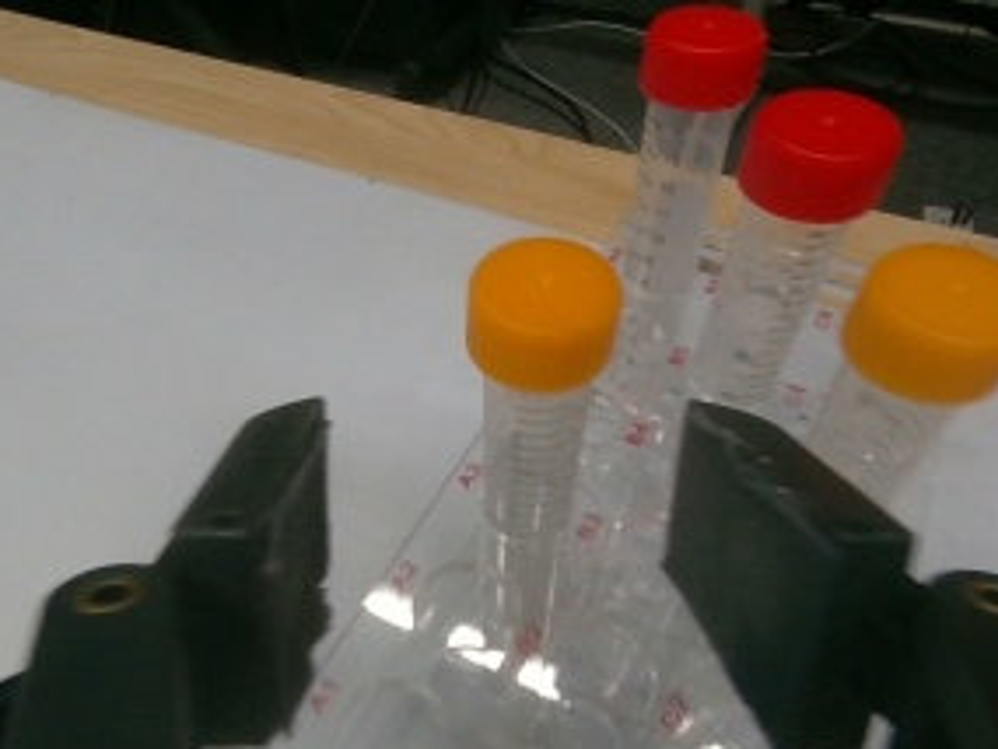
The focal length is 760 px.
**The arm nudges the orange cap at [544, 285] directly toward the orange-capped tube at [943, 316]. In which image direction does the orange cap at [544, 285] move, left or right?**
Right.

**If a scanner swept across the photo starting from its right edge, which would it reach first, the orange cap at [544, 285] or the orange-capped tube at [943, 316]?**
The orange-capped tube.

